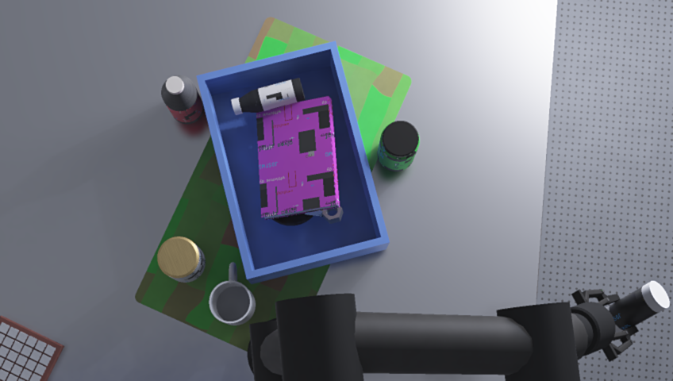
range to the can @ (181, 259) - 1.97 m
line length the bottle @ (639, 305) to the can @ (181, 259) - 0.79 m
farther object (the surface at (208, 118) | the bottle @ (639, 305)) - The surface at (208, 118)
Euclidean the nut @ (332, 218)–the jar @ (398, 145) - 0.17 m
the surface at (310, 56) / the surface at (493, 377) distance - 0.68 m
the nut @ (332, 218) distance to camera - 1.99 m
